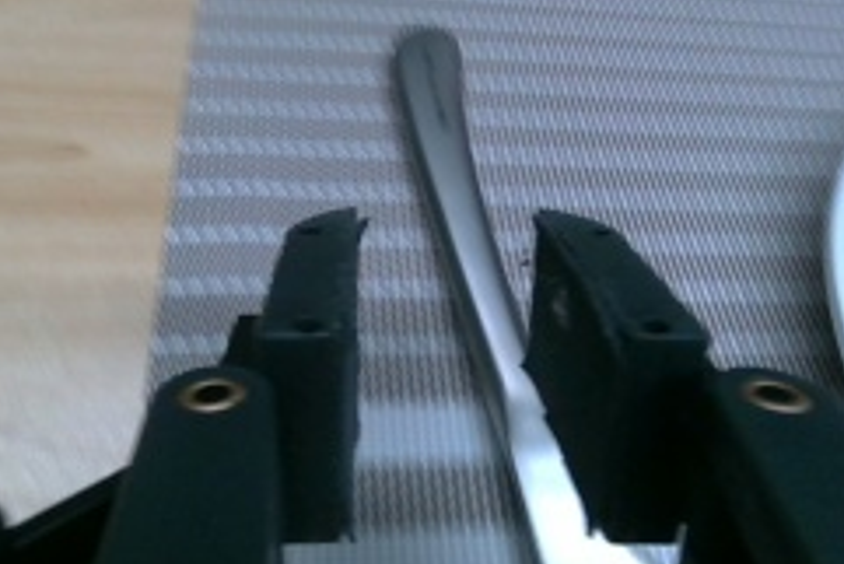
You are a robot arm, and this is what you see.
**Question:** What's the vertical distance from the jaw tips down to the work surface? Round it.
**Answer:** 3 centimetres

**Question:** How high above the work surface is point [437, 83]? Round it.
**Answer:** 0 centimetres

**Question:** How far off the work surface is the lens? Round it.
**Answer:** 13 centimetres

